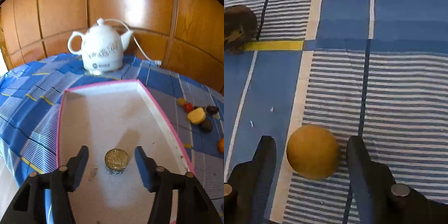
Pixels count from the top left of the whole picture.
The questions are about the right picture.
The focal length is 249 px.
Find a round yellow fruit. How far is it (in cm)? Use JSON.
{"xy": [312, 152], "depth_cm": 11.0}
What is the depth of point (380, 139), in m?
0.121
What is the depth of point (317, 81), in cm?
14.4
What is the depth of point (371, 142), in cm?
12.2
